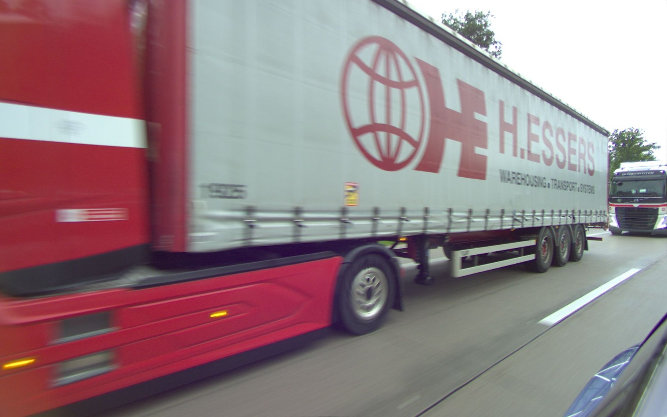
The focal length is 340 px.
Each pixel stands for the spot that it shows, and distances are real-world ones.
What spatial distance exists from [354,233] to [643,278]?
7.15 m

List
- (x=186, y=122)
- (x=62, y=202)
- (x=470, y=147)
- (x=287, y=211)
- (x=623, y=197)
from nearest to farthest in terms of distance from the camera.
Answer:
(x=62, y=202), (x=186, y=122), (x=287, y=211), (x=470, y=147), (x=623, y=197)

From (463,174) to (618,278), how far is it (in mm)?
4730

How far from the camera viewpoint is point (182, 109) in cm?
262

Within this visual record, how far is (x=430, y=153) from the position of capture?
473 centimetres

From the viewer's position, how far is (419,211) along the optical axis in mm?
4532

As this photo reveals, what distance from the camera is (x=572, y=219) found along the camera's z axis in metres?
8.74

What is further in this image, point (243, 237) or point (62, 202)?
point (243, 237)

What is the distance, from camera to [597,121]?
10183 mm

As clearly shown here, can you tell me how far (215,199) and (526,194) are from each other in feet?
20.2

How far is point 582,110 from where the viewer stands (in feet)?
29.9

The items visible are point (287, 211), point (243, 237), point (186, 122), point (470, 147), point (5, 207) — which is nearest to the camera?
point (5, 207)

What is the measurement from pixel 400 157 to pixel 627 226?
20530mm

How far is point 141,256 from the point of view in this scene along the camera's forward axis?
3.72 metres

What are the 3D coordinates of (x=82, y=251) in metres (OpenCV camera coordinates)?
(-1.60, 0.29, 2.23)

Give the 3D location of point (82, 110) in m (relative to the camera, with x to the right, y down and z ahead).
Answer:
(-1.60, -0.59, 2.23)

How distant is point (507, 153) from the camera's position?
626cm

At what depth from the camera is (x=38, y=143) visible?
208cm

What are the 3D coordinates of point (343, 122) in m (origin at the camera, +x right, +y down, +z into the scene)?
(0.15, -0.84, 3.66)

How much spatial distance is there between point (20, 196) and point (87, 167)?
37cm

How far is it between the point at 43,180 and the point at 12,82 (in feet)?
1.82

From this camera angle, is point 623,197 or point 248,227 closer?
point 248,227
